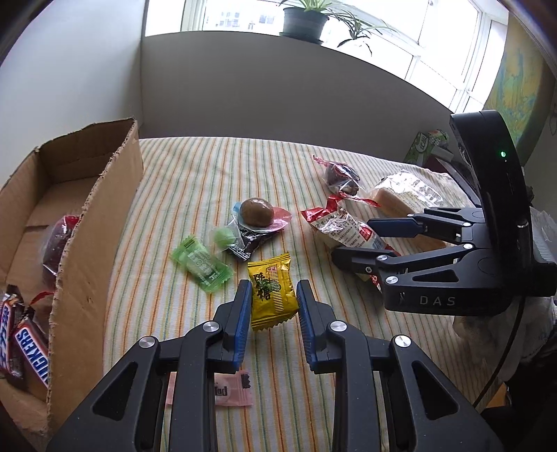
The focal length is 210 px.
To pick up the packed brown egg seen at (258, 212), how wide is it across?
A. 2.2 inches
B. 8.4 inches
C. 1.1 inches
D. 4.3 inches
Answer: C
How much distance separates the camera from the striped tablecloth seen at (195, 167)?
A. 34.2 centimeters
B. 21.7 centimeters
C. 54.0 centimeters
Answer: B
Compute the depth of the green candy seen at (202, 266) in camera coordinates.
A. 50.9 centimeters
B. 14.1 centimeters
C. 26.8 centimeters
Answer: B
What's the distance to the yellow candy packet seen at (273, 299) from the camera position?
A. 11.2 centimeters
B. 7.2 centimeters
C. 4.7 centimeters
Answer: A
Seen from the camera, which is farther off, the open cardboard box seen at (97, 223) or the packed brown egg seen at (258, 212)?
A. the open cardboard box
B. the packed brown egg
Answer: B
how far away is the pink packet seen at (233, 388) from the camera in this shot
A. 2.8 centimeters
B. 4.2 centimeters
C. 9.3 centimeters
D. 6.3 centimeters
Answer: C
